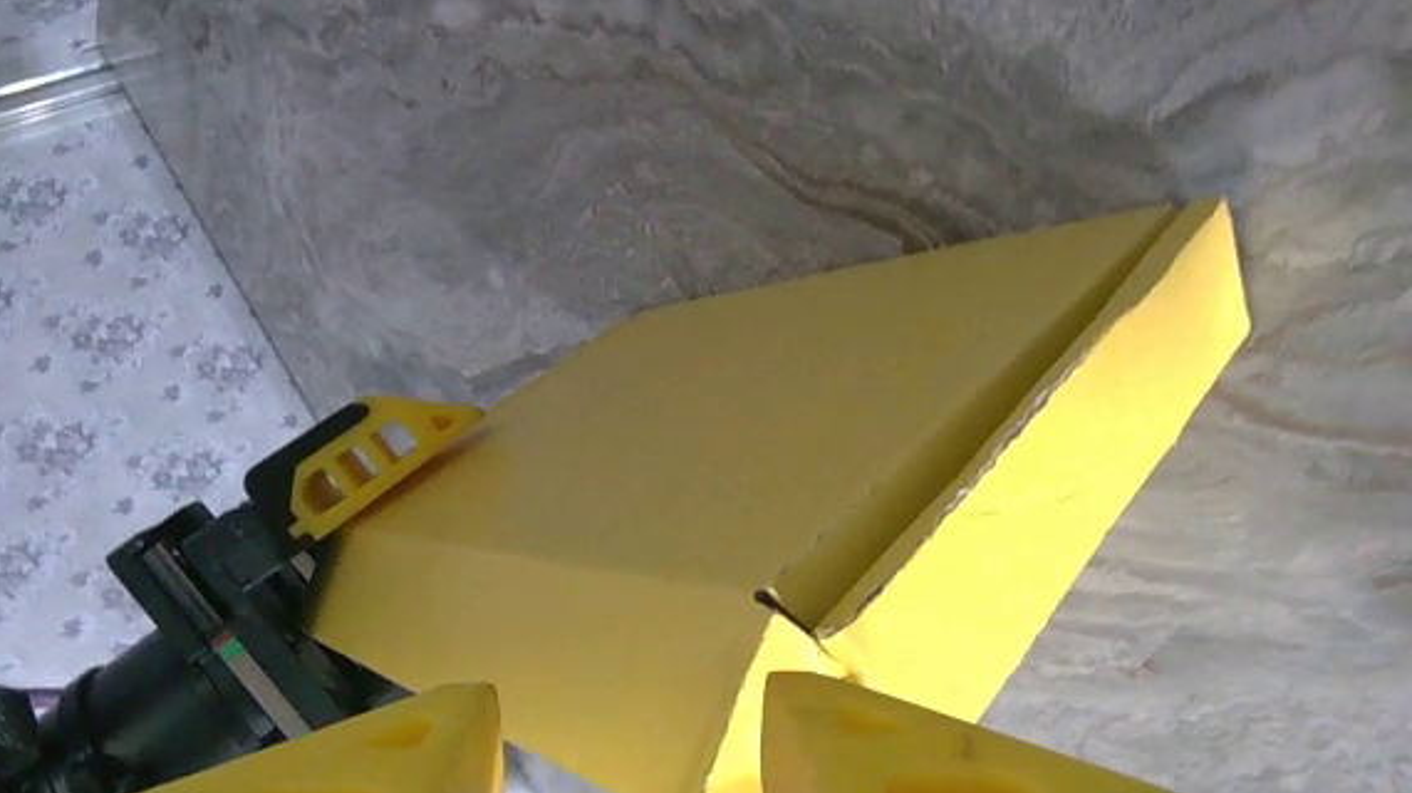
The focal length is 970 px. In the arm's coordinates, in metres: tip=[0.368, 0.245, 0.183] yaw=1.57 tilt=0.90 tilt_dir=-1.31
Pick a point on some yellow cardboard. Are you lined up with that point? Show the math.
Yellow cardboard: pixel (704, 506)
Going straight down, the gripper lands at: (1308, 194)
Offset right in the image ≈ -0.033 m
Offset up in the image ≈ -0.025 m
Image right, in the arm's axes = (cos(yaw), sin(yaw)) = (cos(1.57), sin(1.57)) = (0.001, 1.000)
Image up, in the arm's axes = (-sin(yaw), cos(yaw)) = (-1.000, 0.001)
Move = offset right × image right + offset up × image up = -0.033 × (0.001, 1.000) + (-0.025) × (-1.000, 0.001) = (0.025, -0.033) m
Goal = tip + move = (0.368, 0.245) + (0.025, -0.033) = (0.393, 0.212) m
Distance to move = √(0.025² + (-0.033)²) = 0.041 m
Lined up (within 0.02 m)? 0.041 ≥ 0.02, so no
